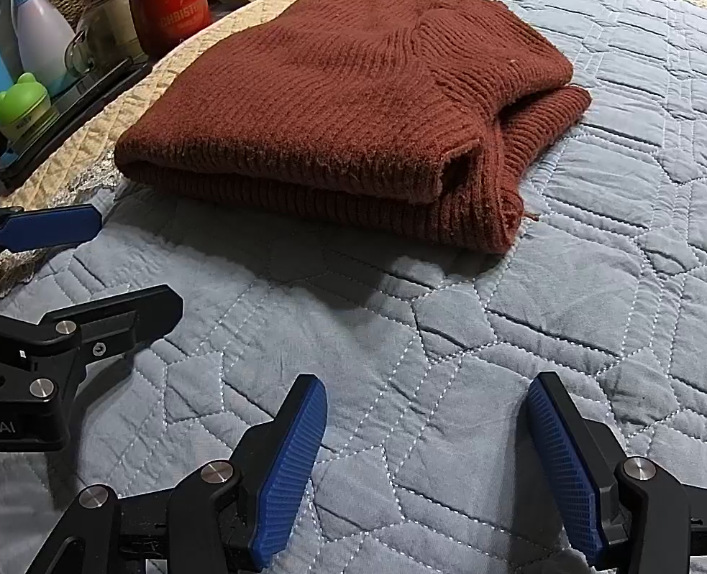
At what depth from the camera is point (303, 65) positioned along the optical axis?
7.01 inches

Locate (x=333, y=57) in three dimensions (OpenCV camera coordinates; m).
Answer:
(-0.012, -0.100, 0.176)

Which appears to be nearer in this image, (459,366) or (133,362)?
(459,366)

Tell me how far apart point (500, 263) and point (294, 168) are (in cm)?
7.5

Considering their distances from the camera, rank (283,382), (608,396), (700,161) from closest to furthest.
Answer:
(608,396) < (283,382) < (700,161)

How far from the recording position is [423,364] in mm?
127

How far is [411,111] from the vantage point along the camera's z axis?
13.0cm

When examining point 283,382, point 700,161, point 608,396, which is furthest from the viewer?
point 700,161

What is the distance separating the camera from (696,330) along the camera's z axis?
112 mm

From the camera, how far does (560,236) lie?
14.5 centimetres

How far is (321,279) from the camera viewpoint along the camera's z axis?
0.152 meters

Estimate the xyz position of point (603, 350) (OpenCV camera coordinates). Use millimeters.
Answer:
(74, 20, 117)

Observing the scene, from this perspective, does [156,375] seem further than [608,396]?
Yes

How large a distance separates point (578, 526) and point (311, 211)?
13.1 cm

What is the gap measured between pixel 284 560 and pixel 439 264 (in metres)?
0.104

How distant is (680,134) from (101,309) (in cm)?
26.4

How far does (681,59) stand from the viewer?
219 mm

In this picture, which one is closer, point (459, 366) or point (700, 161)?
point (459, 366)

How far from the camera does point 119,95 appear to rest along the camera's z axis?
32.5 centimetres

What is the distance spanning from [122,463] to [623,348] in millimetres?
163

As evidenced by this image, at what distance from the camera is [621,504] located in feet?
0.215

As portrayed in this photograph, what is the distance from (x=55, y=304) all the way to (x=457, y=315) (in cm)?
17.6

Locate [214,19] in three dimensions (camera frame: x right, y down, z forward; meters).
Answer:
(-0.170, -0.299, 0.421)
